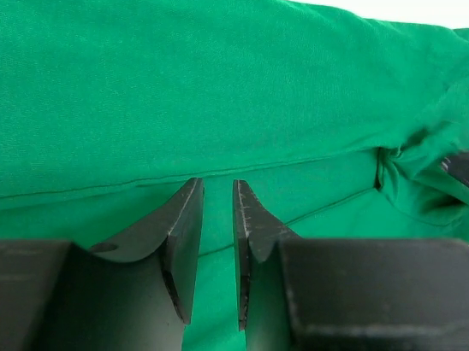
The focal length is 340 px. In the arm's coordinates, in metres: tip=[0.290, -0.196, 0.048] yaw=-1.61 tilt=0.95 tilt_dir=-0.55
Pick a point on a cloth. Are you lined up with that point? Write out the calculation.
Cloth: pixel (114, 77)
Where the gripper would land if lowered vertically: (184, 176)
Gap right in the picture ≈ -0.034 m
Gap up in the picture ≈ 0.050 m
Picture right, in the arm's axes = (cos(yaw), sin(yaw)) = (cos(-1.61), sin(-1.61)) = (-0.039, -0.999)
Picture up, in the arm's axes = (-sin(yaw), cos(yaw)) = (0.999, -0.039)
Move = gap right × picture right + gap up × picture up = -0.034 × (-0.039, -0.999) + 0.050 × (0.999, -0.039) = (0.051, 0.032) m
Goal = tip + move = (0.290, -0.196) + (0.051, 0.032) = (0.341, -0.164) m
Distance to move = √(0.051² + 0.032²) = 0.060 m
Lined up (within 0.02 m)? 0.060 ≥ 0.02, so no
